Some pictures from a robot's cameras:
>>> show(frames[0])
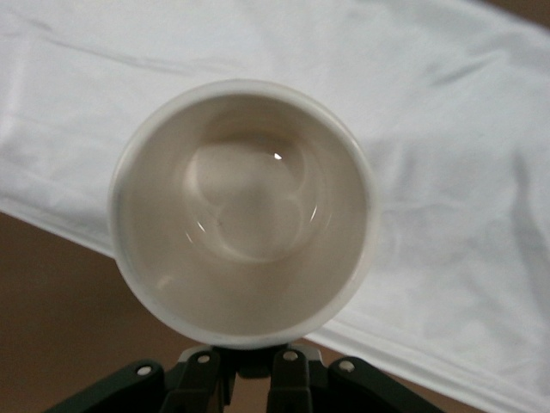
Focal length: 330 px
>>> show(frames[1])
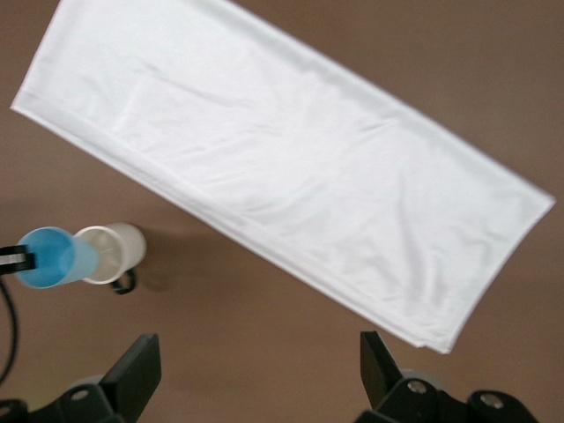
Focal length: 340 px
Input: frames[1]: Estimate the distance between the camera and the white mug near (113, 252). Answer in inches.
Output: 20.8 in
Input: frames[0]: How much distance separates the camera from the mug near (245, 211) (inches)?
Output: 7.5 in
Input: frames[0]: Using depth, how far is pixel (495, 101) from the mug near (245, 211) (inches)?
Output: 10.8 in
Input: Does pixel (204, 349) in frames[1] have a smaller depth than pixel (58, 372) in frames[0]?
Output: No
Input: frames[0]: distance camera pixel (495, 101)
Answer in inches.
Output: 12.2 in
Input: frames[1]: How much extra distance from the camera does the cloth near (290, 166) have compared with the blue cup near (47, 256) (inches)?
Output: 7.8 in
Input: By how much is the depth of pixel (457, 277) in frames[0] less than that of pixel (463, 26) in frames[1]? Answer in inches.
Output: 9.4 in
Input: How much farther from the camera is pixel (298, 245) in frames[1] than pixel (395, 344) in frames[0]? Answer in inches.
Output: 10.4 in
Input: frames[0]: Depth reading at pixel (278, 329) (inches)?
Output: 5.4 in
